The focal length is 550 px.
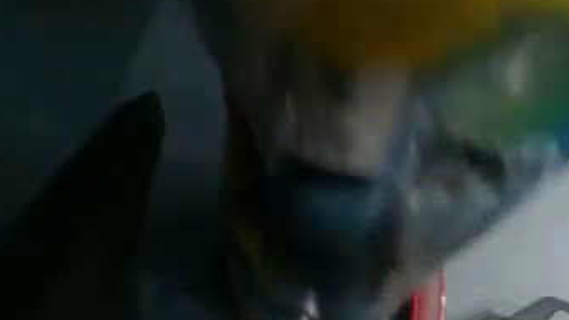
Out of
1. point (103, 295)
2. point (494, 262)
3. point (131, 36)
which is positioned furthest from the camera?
point (494, 262)

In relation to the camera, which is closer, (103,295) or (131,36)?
(103,295)

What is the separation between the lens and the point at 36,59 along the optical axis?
0.892 ft

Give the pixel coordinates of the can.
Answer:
(440, 79)

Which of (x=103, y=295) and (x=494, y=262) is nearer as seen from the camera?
(x=103, y=295)

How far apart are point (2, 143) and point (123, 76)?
5.9 centimetres

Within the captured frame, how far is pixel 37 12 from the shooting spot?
285 mm

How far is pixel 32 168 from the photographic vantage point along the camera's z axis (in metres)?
0.25

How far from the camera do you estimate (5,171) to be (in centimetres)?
24.6

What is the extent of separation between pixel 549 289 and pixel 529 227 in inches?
4.99

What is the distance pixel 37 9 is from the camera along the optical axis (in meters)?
0.29

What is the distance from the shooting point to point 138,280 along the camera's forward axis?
0.743ft

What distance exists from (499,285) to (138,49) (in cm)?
93.3

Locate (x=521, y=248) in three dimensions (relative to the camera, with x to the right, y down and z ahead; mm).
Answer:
(469, 177, 1060)

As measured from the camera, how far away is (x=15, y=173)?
0.24 meters

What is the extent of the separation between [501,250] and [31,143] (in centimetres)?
98.3

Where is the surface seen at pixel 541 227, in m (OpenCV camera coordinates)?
(0.522, 0.138, 1.083)

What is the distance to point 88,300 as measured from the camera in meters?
0.09
